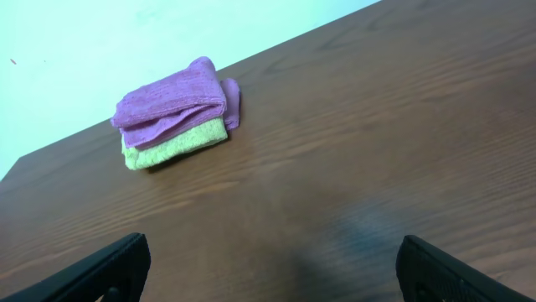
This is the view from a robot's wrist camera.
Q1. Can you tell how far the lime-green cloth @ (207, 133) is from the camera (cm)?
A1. approximately 37.4 centimeters

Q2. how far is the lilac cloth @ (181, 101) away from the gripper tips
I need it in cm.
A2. approximately 30.5 centimeters

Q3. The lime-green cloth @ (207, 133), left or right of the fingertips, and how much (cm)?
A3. left by 8.6 centimeters

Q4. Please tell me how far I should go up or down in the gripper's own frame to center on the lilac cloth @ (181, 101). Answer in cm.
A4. down by 2.6 centimeters

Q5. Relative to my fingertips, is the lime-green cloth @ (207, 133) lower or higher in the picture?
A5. higher

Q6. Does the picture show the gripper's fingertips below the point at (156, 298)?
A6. no

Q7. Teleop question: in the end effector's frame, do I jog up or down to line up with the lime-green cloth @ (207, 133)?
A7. down

